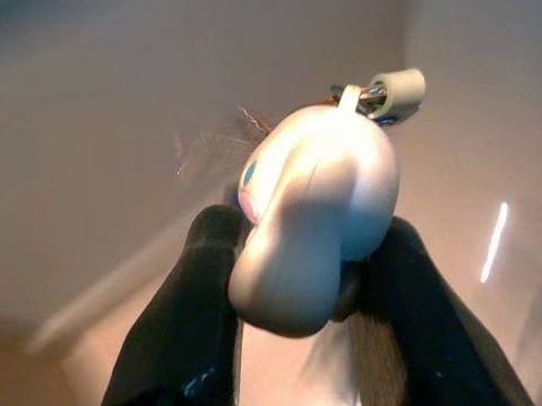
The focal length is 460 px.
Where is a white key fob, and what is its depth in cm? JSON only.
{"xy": [315, 204], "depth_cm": 6.9}
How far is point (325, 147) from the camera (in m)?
0.072
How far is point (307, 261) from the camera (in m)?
0.068
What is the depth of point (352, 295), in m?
0.079
